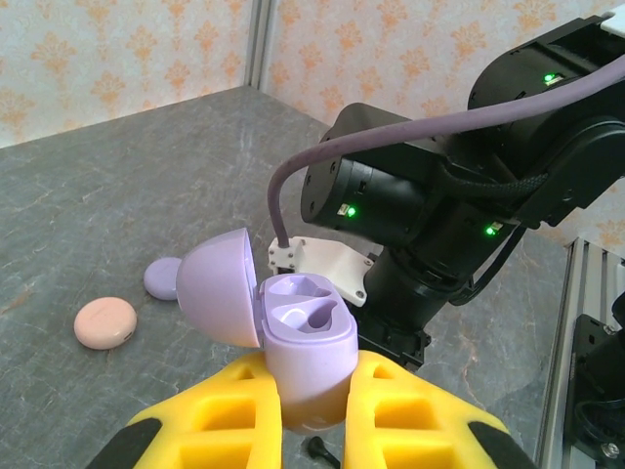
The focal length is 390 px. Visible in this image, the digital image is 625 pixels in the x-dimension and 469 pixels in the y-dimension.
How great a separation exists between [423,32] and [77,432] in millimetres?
719

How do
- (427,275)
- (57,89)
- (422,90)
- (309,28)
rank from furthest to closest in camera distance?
(309,28) > (422,90) > (57,89) > (427,275)

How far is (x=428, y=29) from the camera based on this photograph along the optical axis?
2.120ft

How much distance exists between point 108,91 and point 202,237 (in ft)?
1.132

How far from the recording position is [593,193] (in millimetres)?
181

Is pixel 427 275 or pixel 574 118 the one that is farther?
pixel 427 275

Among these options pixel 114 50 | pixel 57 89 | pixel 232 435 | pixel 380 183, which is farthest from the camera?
pixel 114 50

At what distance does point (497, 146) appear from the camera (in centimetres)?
20.0

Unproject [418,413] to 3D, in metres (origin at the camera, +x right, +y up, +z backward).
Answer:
(0.020, -0.032, -0.068)

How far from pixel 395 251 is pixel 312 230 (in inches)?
10.61

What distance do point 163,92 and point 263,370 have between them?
2.435 ft

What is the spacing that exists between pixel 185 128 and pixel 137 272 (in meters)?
0.328

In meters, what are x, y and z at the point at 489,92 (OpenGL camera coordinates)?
(0.099, 0.078, -0.207)

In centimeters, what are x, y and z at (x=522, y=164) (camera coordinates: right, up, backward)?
(10.3, 3.4, -18.3)

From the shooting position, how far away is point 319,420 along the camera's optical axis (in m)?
0.078

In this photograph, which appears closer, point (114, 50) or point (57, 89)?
point (57, 89)

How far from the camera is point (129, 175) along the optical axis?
52.0 centimetres

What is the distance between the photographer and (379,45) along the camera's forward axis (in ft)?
2.304

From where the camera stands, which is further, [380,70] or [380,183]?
[380,70]

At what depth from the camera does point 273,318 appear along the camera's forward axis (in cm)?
8.1

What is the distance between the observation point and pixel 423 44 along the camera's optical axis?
2.169ft

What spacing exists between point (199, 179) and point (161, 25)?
299mm

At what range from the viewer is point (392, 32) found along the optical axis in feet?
2.233
